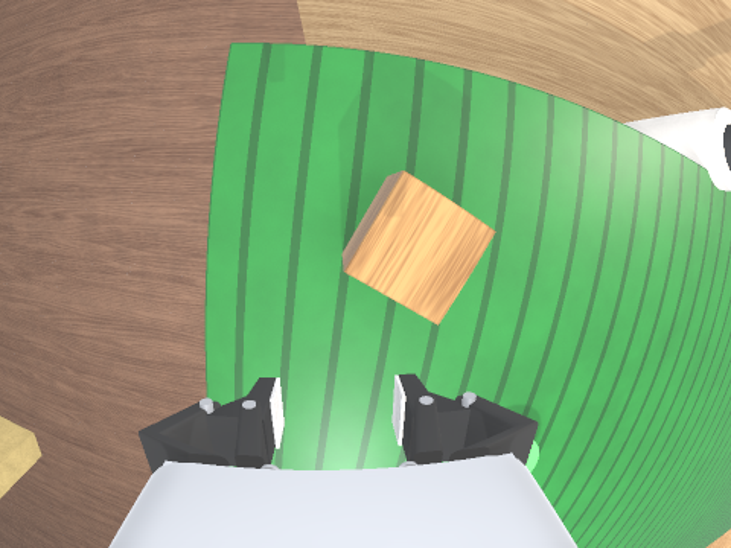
camera range to the block seen at (416, 245):
0.176 m
camera range to the spot at pixel (529, 401):
0.273 m
camera range to the spot at pixel (256, 376):
0.248 m
camera range to the spot at pixel (37, 267):
0.832 m
camera range to the spot at pixel (576, 216):
0.241 m
camera range to the spot at pixel (145, 38):
0.726 m
distance camera to the spot at pixel (26, 86):
0.690 m
the spot at pixel (156, 241) depth value:
0.860 m
